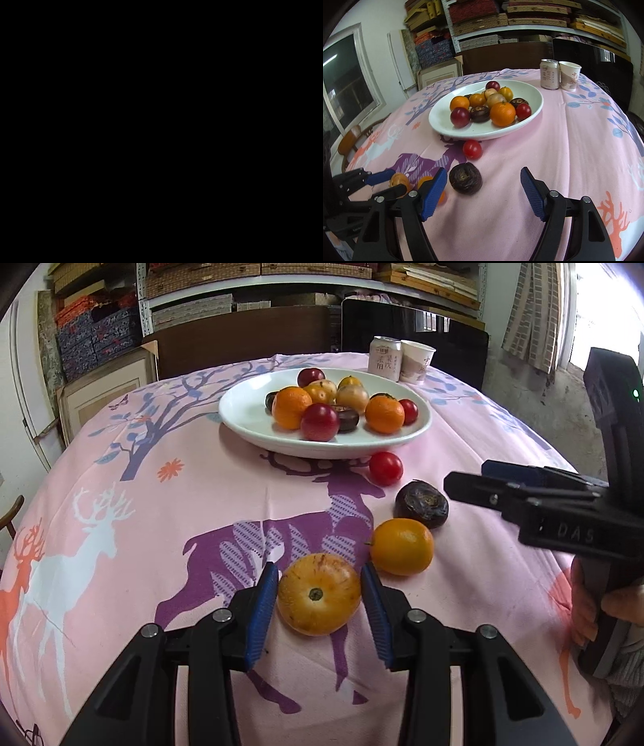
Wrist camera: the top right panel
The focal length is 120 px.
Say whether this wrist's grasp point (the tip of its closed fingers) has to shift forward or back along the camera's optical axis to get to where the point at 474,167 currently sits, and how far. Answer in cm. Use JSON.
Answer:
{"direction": "forward", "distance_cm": 2.3}

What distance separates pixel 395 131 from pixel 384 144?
61mm

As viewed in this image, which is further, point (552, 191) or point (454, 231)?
point (454, 231)

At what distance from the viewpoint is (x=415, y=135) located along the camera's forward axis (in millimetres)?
272

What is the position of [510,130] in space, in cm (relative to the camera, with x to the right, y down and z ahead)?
(3.6, -0.9, 17.2)

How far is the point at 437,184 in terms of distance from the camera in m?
0.09

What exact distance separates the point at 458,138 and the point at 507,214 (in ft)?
0.43

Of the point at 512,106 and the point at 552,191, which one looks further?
the point at 512,106

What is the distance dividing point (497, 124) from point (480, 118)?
0.129 ft

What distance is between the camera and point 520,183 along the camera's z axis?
0.14 m

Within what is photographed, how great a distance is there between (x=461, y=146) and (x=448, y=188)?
0.262ft

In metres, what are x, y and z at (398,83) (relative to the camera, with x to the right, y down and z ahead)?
(-1.002, -0.628, 1.089)

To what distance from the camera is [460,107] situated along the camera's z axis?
22.7 cm

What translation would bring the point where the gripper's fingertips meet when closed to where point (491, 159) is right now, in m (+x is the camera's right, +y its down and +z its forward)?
(0.010, -0.003, 0.053)

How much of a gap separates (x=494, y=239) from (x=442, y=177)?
0.09 meters

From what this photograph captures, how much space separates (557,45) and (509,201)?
43.47 inches

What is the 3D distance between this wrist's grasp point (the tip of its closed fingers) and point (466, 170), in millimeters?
30

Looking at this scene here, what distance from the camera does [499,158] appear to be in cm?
18.1

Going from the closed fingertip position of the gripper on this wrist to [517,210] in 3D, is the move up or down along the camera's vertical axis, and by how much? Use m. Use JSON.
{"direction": "down", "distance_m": 0.046}

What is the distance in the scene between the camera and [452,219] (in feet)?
0.41

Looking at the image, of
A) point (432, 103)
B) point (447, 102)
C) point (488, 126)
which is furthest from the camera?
point (432, 103)

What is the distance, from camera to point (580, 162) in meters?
0.14

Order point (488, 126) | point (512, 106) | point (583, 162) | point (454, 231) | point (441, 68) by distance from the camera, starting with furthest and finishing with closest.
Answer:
point (441, 68) → point (488, 126) → point (512, 106) → point (583, 162) → point (454, 231)

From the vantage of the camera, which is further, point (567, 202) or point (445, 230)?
point (445, 230)

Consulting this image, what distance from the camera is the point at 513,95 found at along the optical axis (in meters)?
0.31

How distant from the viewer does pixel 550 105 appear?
256mm

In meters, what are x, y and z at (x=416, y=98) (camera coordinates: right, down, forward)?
(-0.323, -0.182, 0.505)
